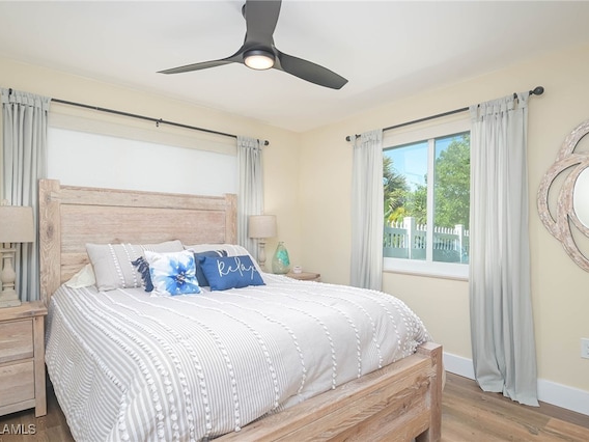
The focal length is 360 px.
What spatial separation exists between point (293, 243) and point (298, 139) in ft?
4.48

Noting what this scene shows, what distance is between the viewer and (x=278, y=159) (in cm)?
446

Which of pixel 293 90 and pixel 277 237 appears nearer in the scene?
pixel 293 90

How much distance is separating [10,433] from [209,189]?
2.46 meters

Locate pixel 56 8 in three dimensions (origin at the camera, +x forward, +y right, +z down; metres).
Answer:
(2.10, -1.39, -1.24)

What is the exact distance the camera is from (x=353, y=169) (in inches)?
154

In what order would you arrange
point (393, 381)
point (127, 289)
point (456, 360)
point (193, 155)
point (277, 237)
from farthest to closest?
point (277, 237) > point (193, 155) > point (456, 360) > point (127, 289) > point (393, 381)

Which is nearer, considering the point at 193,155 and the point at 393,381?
the point at 393,381

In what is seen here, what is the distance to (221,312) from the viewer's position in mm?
1763

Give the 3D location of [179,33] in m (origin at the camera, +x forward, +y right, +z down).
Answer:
(2.35, -0.75, -1.23)

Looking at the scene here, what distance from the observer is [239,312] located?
5.77 ft

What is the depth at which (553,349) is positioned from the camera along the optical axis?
2525mm

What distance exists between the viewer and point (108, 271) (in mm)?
2637

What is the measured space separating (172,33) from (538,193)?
2.80 m

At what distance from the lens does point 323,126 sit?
440 cm

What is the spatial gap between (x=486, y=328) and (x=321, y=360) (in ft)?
6.06

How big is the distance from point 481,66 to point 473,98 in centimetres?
28

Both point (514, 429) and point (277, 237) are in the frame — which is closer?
point (514, 429)

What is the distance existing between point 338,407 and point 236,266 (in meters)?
1.44

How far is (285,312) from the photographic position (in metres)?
1.76

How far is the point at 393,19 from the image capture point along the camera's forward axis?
2163mm

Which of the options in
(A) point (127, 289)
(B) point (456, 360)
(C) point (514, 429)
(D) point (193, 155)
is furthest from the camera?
(D) point (193, 155)

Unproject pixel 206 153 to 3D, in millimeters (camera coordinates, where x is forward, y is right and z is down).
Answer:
(3822, -939, -727)
